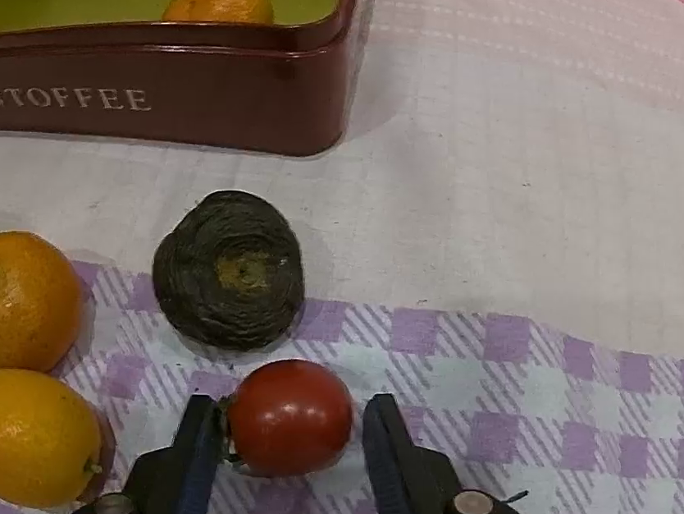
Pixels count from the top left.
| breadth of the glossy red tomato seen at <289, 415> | 28 mm |
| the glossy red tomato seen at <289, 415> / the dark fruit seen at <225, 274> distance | 37 mm |
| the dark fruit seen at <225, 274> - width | 38 mm |
